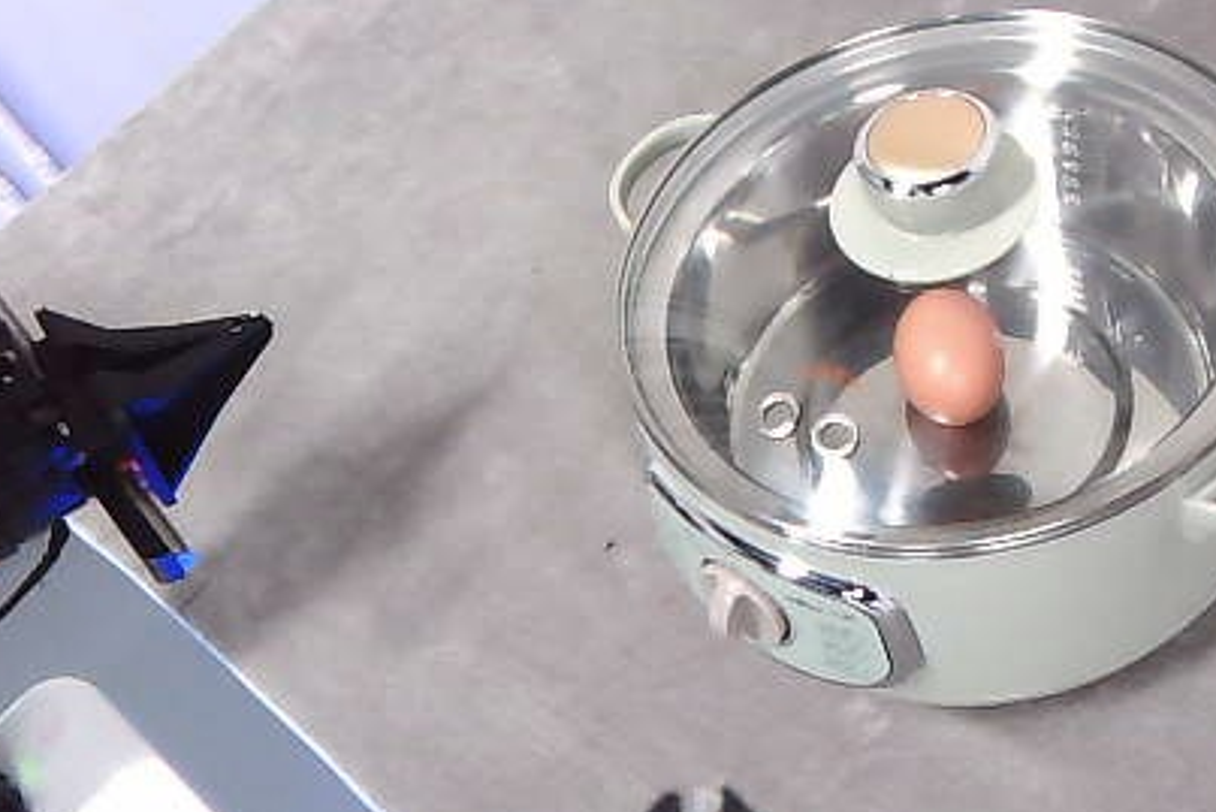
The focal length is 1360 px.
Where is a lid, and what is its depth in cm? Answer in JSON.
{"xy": [746, 279], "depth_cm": 55.9}
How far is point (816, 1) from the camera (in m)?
0.754
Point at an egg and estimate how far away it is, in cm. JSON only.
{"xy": [948, 348], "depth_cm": 48.5}
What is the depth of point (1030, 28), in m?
0.492
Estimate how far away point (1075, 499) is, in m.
0.418
